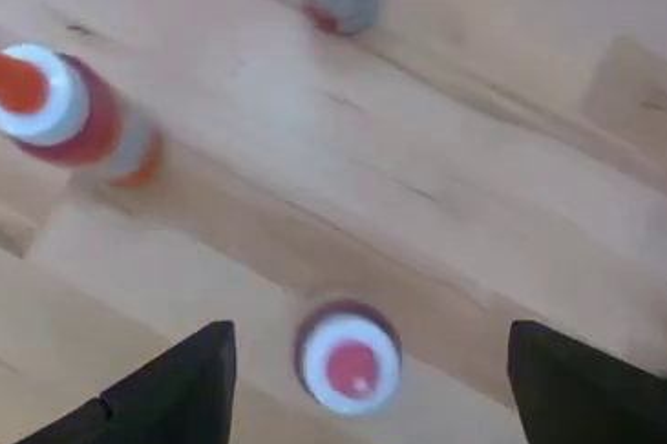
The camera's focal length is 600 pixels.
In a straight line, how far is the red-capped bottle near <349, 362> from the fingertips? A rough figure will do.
around 7 cm

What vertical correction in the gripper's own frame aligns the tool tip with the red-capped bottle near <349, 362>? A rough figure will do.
4 cm down

